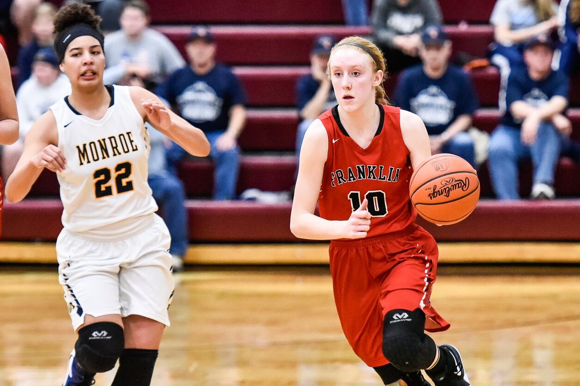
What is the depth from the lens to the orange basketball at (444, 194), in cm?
726.2
